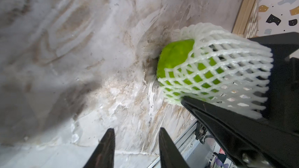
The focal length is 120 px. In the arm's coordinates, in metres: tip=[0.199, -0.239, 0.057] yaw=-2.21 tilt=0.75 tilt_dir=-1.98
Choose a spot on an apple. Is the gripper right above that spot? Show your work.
Apple: pixel (173, 59)
Where the gripper would land: (110, 107)
Offset right in the image ≈ 0.063 m
Offset up in the image ≈ 0.044 m
Image right, in the arm's axes = (cos(yaw), sin(yaw)) = (cos(-2.21), sin(-2.21)) = (-0.597, -0.803)
Image up, in the arm's axes = (-sin(yaw), cos(yaw)) = (0.803, -0.597)
Move = offset right · image right + offset up · image up = 0.063 · (-0.597, -0.803) + 0.044 · (0.803, -0.597) = (-0.002, -0.077) m
Goal = tip + move = (0.199, -0.239) + (-0.002, -0.077) = (0.197, -0.316) m
Length of the move = √((-0.002)² + (-0.077)²) = 0.077 m
Lined up (within 0.02 m)? 0.077 ≥ 0.02, so no
